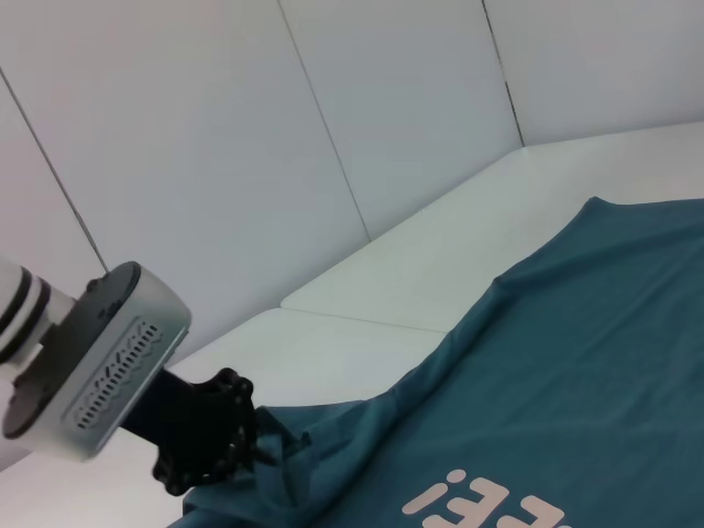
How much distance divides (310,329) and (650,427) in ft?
1.51

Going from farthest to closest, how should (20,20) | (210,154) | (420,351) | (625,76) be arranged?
(625,76), (210,154), (20,20), (420,351)

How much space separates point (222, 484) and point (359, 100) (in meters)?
0.72

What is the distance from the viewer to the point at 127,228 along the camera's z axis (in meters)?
0.86

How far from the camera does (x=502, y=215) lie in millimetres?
939

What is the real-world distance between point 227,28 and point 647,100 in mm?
638

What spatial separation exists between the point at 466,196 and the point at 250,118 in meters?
0.38

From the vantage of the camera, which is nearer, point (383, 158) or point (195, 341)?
point (195, 341)

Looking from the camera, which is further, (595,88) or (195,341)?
(595,88)

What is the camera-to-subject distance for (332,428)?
54.8 centimetres

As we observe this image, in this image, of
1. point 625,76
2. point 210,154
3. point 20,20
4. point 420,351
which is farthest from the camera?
point 625,76

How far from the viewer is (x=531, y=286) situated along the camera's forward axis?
2.260ft

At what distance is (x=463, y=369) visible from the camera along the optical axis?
23.21 inches

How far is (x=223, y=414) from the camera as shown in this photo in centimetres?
42.6

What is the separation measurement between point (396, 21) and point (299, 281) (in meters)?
0.44

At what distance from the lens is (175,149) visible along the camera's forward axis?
2.907 feet

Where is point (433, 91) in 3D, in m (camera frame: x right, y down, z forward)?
(0.127, -0.293, 1.121)

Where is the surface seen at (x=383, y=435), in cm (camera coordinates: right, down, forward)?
(2.0, 13.5, 53.5)

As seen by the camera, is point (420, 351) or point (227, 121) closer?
point (420, 351)

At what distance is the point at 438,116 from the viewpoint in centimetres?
113.1

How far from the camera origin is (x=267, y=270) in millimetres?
979

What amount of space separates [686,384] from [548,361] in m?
0.11

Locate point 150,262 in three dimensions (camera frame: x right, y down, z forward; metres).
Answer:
(-0.275, -0.005, 0.885)
